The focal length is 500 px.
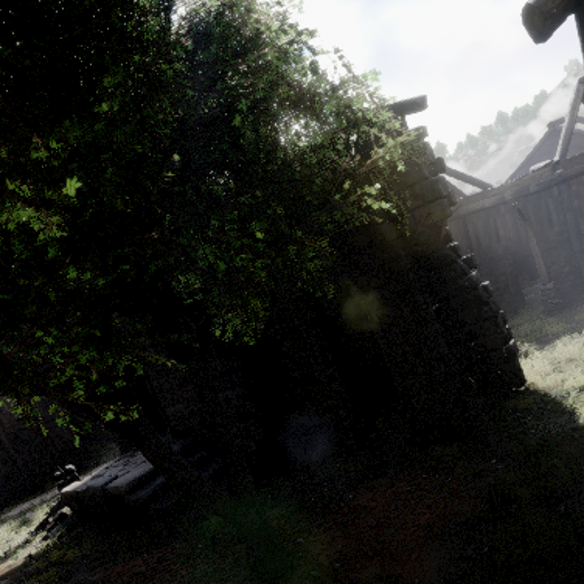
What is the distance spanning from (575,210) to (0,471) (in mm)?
26969

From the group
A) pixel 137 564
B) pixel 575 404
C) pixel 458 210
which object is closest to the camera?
pixel 137 564

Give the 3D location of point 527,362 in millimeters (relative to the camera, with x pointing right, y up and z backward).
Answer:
(7375, -2221, -14758)

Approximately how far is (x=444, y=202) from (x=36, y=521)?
14785mm

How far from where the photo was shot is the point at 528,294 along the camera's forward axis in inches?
978

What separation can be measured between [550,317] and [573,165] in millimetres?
6108

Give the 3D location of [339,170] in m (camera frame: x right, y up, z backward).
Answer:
(0.81, 1.92, -8.46)

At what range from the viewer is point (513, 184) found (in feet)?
71.0

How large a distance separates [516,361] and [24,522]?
15463 mm

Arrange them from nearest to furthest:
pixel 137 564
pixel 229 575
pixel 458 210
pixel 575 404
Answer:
pixel 229 575 < pixel 137 564 < pixel 575 404 < pixel 458 210

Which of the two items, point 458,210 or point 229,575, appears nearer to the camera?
point 229,575

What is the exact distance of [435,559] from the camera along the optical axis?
6039 mm

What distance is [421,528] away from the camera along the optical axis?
6.94m

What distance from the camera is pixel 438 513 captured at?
7219mm

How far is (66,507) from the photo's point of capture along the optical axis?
45.8 ft

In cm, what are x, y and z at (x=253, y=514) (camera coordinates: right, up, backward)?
(-55, -328, -697)

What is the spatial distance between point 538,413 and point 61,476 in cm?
1384

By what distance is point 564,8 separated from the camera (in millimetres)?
6921

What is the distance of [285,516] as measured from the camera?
901cm

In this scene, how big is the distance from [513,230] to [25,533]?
21556mm

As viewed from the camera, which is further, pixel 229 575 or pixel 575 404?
pixel 575 404

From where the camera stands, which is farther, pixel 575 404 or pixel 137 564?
pixel 575 404

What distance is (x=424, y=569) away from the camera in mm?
5921
